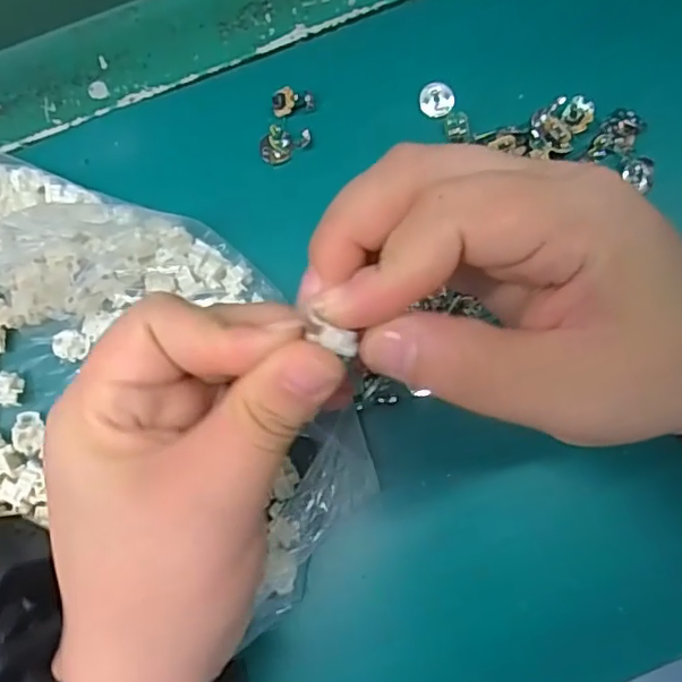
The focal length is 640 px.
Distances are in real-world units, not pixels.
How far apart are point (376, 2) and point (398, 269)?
0.203 m

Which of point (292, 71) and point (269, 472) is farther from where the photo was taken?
point (292, 71)

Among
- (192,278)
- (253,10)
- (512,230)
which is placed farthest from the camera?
(253,10)

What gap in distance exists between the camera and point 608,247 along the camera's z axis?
14.9 centimetres

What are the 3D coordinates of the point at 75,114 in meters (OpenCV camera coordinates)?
(-0.121, -0.103, 0.293)

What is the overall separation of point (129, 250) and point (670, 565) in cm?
27.6

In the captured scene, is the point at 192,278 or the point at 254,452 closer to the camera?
the point at 254,452

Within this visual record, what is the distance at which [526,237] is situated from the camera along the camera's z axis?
0.481 ft

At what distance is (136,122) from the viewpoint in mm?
293

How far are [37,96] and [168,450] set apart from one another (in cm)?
21.7

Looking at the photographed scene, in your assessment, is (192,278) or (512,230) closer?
(512,230)

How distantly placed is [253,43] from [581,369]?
22.6cm

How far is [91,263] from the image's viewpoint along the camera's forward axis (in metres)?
0.273

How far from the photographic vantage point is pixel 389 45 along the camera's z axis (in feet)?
0.979

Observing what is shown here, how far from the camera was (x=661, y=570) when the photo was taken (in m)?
0.291

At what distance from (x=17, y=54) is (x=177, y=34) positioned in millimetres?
77

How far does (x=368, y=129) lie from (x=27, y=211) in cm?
15.3

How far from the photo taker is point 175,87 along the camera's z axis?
0.294m

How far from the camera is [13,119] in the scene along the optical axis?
29.3cm

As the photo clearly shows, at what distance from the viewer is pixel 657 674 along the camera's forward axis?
0.293 m

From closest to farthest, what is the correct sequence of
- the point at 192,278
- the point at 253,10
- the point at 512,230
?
the point at 512,230
the point at 192,278
the point at 253,10

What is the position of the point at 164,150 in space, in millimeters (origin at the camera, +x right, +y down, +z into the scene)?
(-80, -87, 291)

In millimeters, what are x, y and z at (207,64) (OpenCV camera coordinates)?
(-61, -128, 296)
